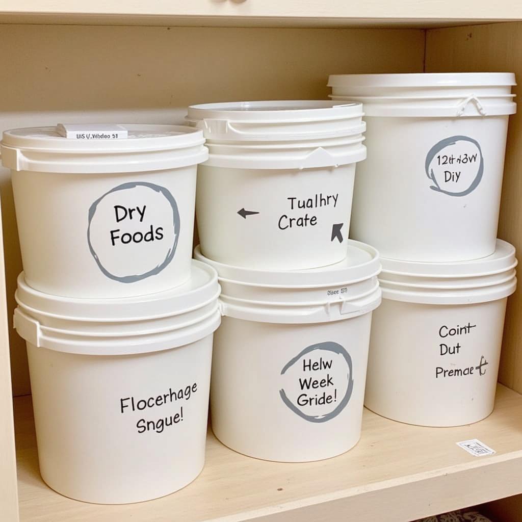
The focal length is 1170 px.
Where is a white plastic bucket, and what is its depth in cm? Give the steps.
Location: (121, 388)
Endpoints: (102, 503), (135, 298)
Apparent size = √((135 − 102)² + (503 − 298)²) = 208 px
Physical size ≈ 27.2 cm
Depth = focal length × physical size ÷ apparent size = 1170 × 27.2 ÷ 208 = 153.0 cm
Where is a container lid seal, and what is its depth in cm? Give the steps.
Location: (421, 79)
Endpoints: (329, 80), (514, 79)
Apparent size = √((514 − 329)² + (80 − 79)²) = 185 px
Physical size ≈ 26.6 cm
Depth = focal length × physical size ÷ apparent size = 1170 × 26.6 ÷ 185 = 168.2 cm
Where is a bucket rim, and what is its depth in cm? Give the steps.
Location: (127, 305)
Endpoints: (20, 306), (217, 290)
Apparent size = √((217 − 20)² + (306 − 290)²) = 198 px
Physical size ≈ 25.6 cm
Depth = focal length × physical size ÷ apparent size = 1170 × 25.6 ÷ 198 = 151.3 cm
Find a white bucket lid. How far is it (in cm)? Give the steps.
Location: (121, 318)
Endpoints: (16, 327), (217, 310)
Apparent size = √((217 − 16)² + (327 − 310)²) = 202 px
Physical size ≈ 26.1 cm
Depth = focal length × physical size ÷ apparent size = 1170 × 26.1 ÷ 202 = 151.2 cm
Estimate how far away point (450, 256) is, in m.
1.755
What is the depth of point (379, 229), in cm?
177.0
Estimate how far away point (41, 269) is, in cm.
152.9
